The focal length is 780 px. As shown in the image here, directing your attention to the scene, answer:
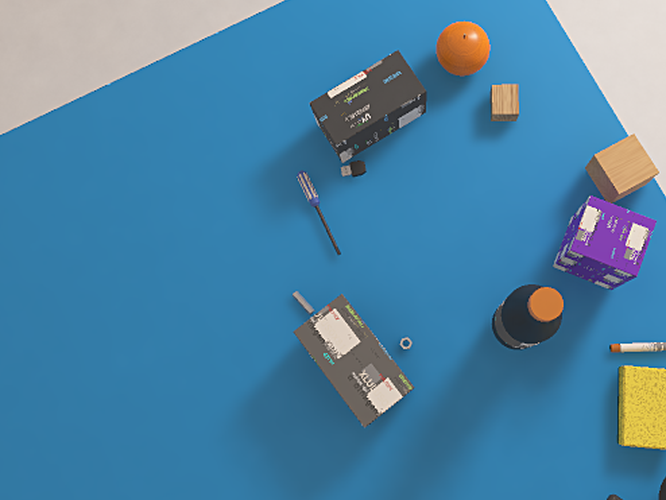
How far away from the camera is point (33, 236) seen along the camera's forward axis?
1.017 metres

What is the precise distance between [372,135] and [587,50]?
1.032 m

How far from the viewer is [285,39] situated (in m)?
1.027

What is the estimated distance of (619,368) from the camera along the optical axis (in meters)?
0.901

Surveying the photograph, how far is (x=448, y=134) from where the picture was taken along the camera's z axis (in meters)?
0.980

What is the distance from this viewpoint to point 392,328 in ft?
3.099

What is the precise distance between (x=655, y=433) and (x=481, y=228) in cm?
30.6

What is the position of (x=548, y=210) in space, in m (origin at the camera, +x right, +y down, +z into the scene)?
(0.266, -0.048, 0.948)

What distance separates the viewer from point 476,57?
0.939 m

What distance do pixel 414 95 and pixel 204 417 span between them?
0.459 m

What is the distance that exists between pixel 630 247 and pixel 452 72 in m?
0.314

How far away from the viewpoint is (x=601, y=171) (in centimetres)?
90.3

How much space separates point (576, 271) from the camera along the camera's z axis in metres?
0.907

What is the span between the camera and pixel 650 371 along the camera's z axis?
2.875ft

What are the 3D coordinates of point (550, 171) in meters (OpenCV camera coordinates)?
(0.273, -0.098, 0.956)

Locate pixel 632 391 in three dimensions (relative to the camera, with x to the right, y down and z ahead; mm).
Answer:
(341, 161, 875)
